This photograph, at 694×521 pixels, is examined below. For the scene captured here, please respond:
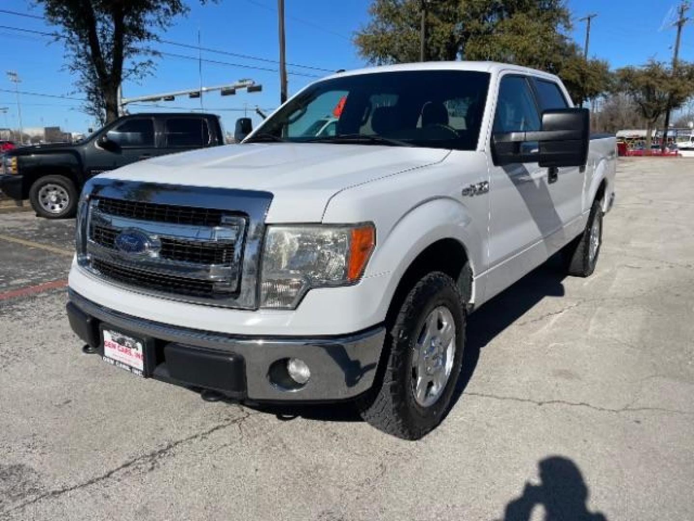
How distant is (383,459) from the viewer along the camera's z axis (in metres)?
2.78

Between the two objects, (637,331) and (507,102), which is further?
(637,331)

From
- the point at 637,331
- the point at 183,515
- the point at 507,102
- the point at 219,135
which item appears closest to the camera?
the point at 183,515

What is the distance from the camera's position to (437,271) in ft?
9.57

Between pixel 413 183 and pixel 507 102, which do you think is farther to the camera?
pixel 507 102

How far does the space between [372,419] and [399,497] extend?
38cm

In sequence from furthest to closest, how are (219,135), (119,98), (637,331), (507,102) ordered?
1. (119,98)
2. (219,135)
3. (637,331)
4. (507,102)

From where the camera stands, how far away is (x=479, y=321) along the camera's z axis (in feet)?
15.5

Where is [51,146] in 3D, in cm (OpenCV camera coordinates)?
(-512, -197, 1020)

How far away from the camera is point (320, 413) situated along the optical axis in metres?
3.20

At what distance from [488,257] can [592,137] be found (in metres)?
3.11

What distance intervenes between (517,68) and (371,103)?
114cm

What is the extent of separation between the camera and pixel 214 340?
2.34 metres

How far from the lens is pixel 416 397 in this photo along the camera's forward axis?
282cm

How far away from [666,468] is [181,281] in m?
2.34

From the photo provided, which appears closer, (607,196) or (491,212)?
(491,212)

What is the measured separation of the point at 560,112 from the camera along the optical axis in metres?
3.16

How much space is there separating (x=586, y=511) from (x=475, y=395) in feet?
3.49

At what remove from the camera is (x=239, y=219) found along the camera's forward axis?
2.32 meters

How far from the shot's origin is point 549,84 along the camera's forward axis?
4895mm

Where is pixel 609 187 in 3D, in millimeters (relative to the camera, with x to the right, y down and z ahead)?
(2843, -786, 6379)

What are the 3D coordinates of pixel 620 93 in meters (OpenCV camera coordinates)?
(22.64, -13.85, 48.81)

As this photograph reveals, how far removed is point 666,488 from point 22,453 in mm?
2940
